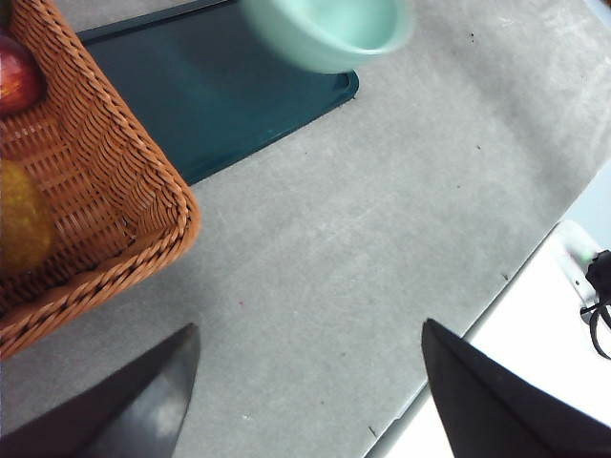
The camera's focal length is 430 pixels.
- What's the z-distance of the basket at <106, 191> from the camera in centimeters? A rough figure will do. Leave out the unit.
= 32
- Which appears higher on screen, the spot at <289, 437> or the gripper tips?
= the gripper tips
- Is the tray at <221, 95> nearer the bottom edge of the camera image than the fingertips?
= no
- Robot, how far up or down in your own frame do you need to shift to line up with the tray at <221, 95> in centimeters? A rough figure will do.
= 5 up
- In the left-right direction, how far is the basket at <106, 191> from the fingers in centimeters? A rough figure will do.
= 15 left
